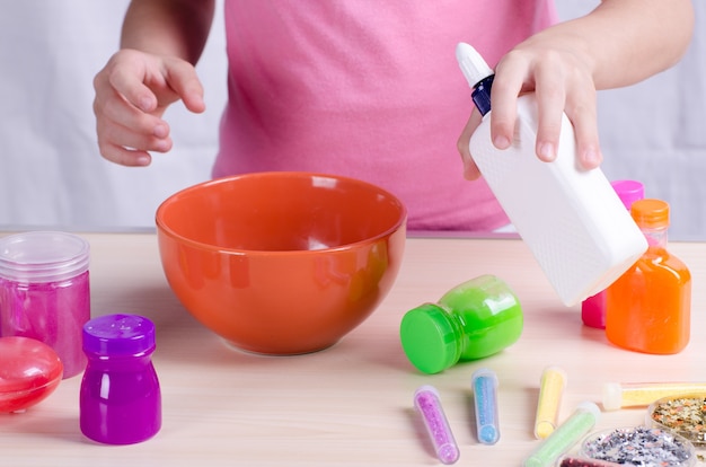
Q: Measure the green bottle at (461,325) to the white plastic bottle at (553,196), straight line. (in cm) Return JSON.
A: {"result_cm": 12.4}
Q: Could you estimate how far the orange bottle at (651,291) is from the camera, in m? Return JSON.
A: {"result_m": 0.970}
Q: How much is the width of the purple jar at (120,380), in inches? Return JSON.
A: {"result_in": 1.7}
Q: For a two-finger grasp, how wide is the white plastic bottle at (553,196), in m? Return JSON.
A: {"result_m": 0.055}
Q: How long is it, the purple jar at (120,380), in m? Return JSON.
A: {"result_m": 0.072}
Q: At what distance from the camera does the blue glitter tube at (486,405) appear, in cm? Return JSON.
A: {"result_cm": 90.9}
